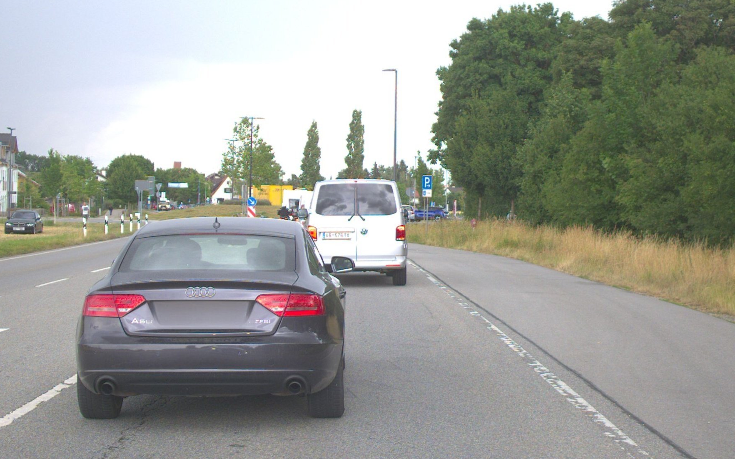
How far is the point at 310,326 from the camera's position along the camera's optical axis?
29.4 ft

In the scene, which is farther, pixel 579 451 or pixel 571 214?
pixel 571 214

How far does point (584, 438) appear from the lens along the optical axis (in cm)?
917

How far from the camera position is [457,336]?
1628cm

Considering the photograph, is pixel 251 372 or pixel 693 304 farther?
pixel 693 304

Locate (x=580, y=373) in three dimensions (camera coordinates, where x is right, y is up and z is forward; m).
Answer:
(1.91, -1.29, 12.79)

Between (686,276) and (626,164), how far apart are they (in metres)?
20.3

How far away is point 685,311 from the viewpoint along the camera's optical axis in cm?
2159

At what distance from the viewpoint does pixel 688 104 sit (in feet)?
150

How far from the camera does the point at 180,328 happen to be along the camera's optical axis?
8910 mm

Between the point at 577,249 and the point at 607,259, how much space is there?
3.72 metres

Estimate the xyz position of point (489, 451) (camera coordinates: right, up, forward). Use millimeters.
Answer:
(754, -1363, 8831)

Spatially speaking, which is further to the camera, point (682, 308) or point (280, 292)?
point (682, 308)

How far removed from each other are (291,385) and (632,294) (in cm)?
1806

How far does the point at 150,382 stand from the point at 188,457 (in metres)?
0.56

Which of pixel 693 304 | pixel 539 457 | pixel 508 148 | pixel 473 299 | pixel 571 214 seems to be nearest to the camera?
pixel 539 457

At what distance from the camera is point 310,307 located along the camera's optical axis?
9.04 m

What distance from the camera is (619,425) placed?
987 centimetres

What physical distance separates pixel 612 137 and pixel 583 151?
31.8 ft

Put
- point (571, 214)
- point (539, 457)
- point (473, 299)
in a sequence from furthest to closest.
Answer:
1. point (571, 214)
2. point (473, 299)
3. point (539, 457)

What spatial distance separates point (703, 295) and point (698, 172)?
18.9m

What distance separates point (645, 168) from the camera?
44588 millimetres

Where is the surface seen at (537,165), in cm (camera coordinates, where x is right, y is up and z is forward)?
(717, 269, 6013)
